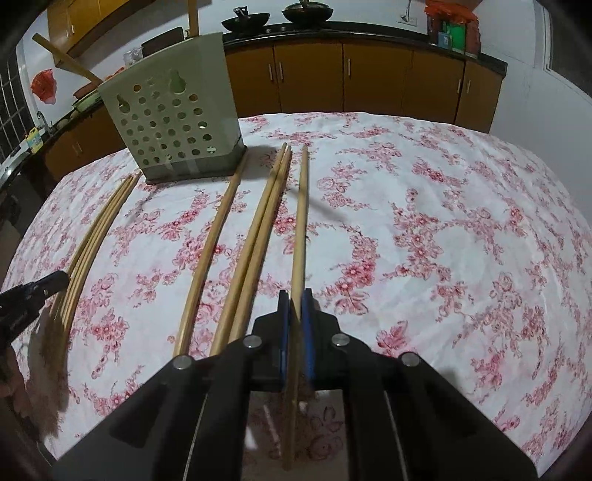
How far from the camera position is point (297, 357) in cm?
11.2

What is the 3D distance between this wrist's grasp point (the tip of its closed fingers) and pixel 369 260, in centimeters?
5.6

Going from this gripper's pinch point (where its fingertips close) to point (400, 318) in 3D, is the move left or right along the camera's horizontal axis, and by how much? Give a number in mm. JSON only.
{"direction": "right", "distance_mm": 61}

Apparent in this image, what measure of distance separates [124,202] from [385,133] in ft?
1.132

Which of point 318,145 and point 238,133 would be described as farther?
point 318,145

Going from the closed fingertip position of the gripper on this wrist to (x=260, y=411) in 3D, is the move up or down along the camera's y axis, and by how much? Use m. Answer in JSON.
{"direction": "down", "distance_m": 0.052}

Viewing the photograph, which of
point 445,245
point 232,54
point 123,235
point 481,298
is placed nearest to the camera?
point 481,298

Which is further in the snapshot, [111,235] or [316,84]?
[316,84]

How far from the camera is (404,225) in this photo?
16.1 centimetres

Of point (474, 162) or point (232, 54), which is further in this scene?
point (232, 54)

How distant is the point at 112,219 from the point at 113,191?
0.073m

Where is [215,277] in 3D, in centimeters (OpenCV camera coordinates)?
(-5.4, 2.5, 14.7)

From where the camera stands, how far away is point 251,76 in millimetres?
1038

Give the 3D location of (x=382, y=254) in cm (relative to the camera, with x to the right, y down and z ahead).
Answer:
(5.9, 0.9, 14.7)

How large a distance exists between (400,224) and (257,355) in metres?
0.142

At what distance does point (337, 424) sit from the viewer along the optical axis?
0.086m

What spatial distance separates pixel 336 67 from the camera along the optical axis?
3.207 feet

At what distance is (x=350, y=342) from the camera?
0.242 feet

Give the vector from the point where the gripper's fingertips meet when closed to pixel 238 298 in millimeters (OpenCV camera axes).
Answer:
(-35, -1, 6)

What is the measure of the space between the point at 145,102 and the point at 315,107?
4.195 ft

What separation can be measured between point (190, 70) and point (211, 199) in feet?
0.392

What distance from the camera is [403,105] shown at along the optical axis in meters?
1.107

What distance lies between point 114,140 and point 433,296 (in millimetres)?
2088

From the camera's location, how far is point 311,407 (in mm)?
93

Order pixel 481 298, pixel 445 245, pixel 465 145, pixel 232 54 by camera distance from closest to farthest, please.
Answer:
pixel 481 298, pixel 445 245, pixel 465 145, pixel 232 54

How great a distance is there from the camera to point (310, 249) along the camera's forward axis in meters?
0.155

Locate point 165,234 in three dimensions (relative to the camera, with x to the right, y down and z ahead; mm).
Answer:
(-112, -6, 177)
